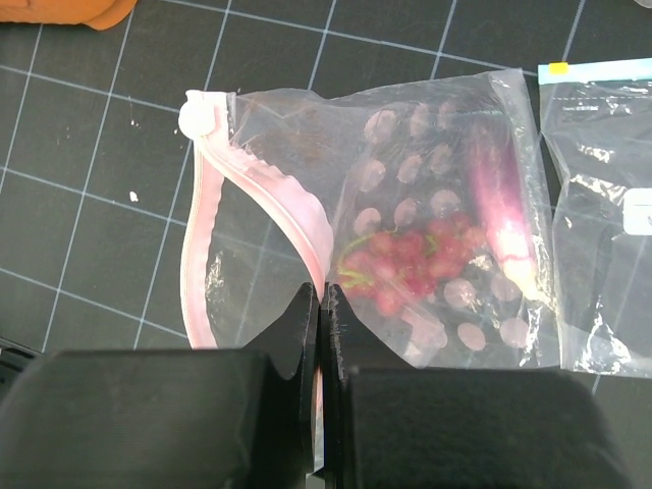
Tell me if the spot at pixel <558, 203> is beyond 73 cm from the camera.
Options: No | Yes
No

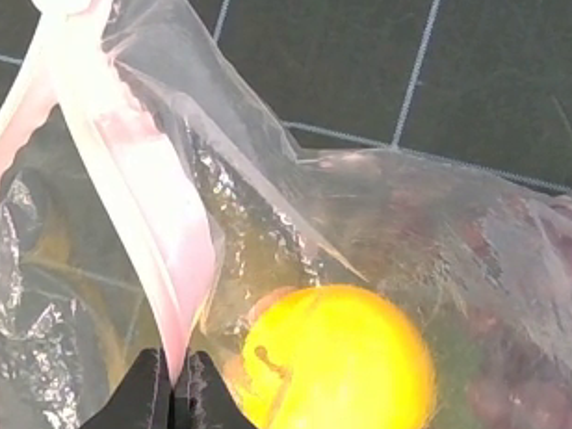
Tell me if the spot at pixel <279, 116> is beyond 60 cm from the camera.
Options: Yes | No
No

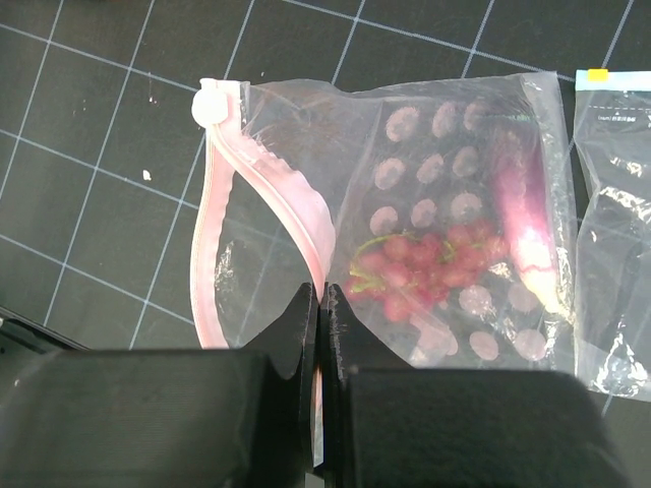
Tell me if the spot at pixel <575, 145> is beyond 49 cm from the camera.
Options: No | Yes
No

